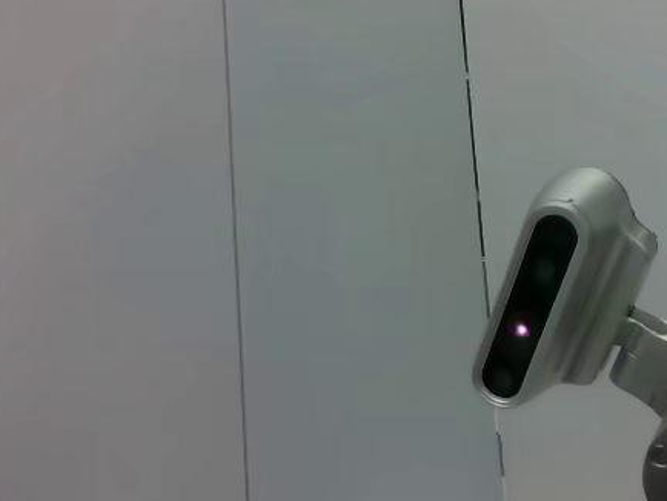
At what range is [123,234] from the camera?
0.585 meters

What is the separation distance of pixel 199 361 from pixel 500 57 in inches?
18.31

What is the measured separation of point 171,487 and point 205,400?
6.0cm

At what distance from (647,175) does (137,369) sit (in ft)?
1.672

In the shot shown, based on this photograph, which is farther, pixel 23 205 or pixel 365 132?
pixel 365 132

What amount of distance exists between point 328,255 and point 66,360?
256mm

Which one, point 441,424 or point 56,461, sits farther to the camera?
point 441,424

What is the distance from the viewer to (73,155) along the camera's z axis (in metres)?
0.563

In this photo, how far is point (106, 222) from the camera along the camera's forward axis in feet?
1.892

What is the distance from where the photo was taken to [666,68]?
0.845m

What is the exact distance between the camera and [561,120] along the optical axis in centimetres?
88.6

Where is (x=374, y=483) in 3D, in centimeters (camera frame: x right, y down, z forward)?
(3.3, 18.7, 75.9)

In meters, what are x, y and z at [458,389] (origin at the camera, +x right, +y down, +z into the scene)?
(0.117, 0.130, 0.877)

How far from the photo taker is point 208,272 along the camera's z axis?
640 mm

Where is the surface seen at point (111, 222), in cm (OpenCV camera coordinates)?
(-13.6, -1.8, 57.9)

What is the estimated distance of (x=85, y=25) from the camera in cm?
58.4

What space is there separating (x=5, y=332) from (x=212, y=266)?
0.164m

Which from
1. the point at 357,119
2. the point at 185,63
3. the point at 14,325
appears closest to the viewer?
the point at 14,325

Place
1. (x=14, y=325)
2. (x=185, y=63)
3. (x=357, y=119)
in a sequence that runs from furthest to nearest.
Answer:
(x=357, y=119), (x=185, y=63), (x=14, y=325)

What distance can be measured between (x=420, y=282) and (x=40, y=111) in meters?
0.399

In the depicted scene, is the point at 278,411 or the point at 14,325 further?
the point at 278,411

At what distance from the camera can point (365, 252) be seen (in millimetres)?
782

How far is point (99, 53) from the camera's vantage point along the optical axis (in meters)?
0.589
